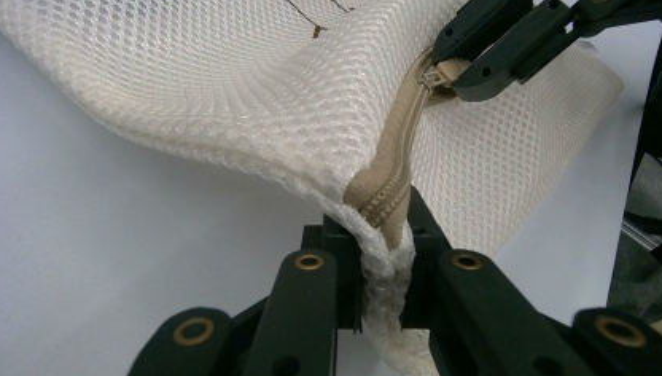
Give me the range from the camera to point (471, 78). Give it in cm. 12.4 cm
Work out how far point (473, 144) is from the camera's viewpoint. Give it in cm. 17.0 cm
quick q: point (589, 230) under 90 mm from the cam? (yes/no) no
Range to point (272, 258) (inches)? 4.9 in
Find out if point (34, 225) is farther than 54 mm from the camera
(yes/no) yes
